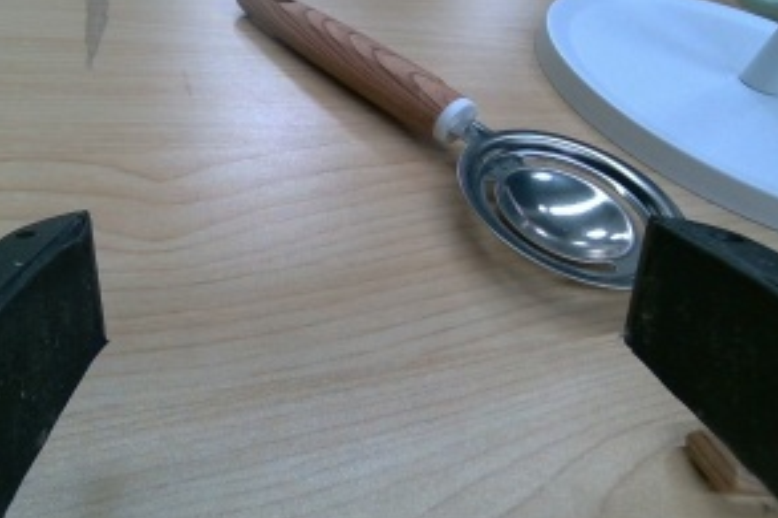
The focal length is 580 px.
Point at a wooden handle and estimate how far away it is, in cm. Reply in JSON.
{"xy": [404, 88], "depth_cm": 20.4}
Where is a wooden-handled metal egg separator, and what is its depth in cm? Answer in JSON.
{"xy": [561, 197], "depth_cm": 18.0}
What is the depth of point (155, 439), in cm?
12.0
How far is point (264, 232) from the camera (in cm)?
16.7
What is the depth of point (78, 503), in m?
0.109
